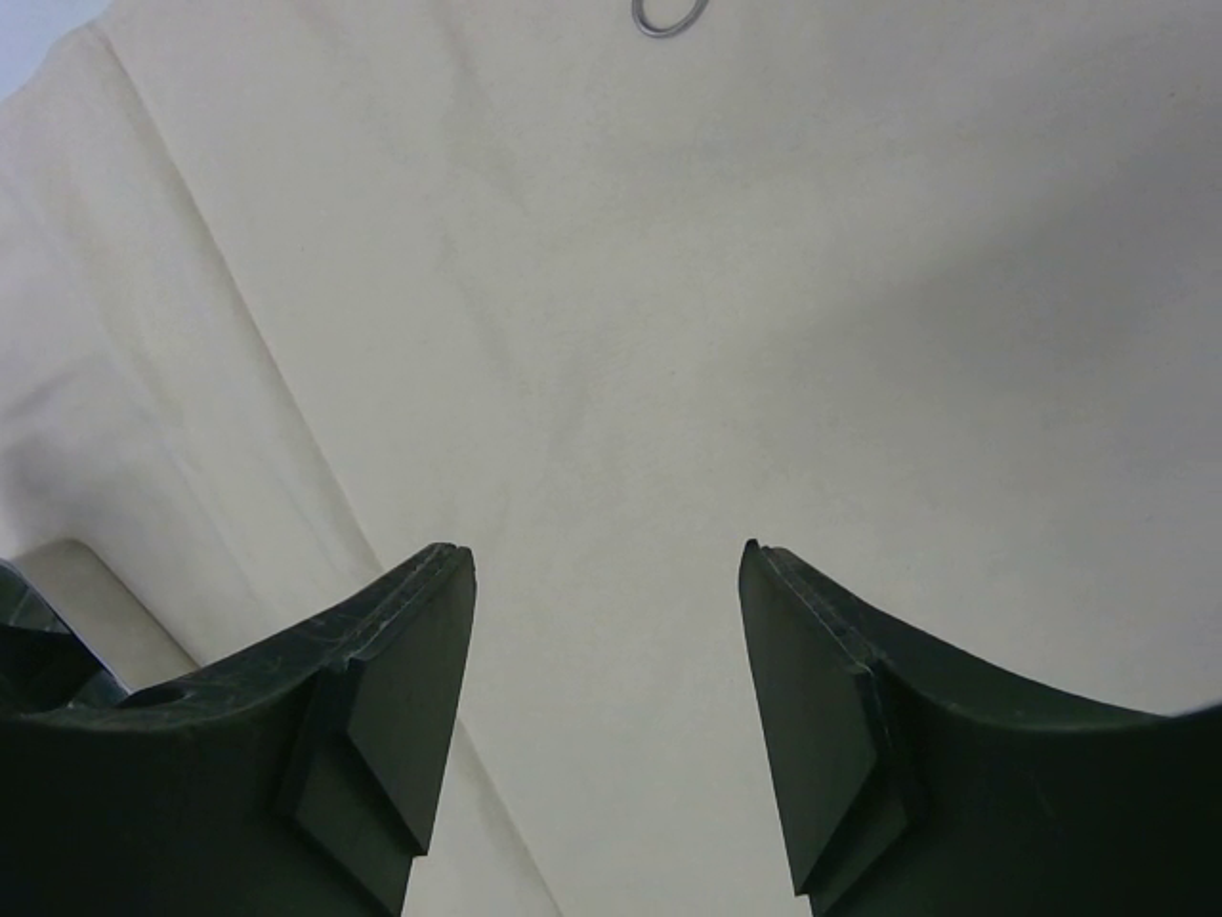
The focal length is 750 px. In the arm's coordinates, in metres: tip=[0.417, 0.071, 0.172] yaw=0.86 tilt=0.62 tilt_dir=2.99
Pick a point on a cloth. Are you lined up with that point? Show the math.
Cloth: pixel (537, 285)
Spot straight below the gripper: (746, 370)
Gap right in the picture ~ -0.089 m
Gap up in the picture ~ 0.028 m
Picture right, in the arm's axes = (cos(yaw), sin(yaw)) = (cos(0.86), sin(0.86)) = (0.652, 0.758)
Picture up, in the arm's axes = (-sin(yaw), cos(yaw)) = (-0.758, 0.652)
Move = gap right * picture right + gap up * picture up = -0.089 * (0.652, 0.758) + 0.028 * (-0.758, 0.652) = (-0.079, -0.049) m
Target = tip + move = (0.417, 0.071) + (-0.079, -0.049) = (0.338, 0.022) m
Length of the move = sqrt((-0.079)**2 + (-0.049)**2) = 0.093 m
Lined up (within 0.02 m)? 0.093 >= 0.02, so no
